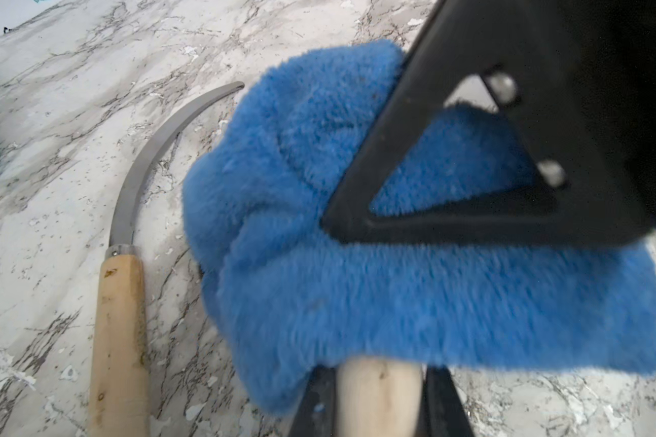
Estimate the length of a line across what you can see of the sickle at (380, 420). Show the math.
Physical span ≈ 1.8 cm
Edge pixels: (336, 420), (418, 420)
Apparent span = 418 - 336 = 82 px
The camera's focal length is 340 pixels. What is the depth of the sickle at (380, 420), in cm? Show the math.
Distance = focal length × physical span / apparent span = 340 × 1.8 / 82 = 7.5 cm
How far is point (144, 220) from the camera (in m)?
0.23
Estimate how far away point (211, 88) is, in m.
0.30
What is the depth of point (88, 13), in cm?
37.9
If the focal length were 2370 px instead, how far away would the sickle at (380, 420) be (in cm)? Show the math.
Distance = focal length × physical span / apparent span = 2370 × 1.8 / 82 = 52.0 cm
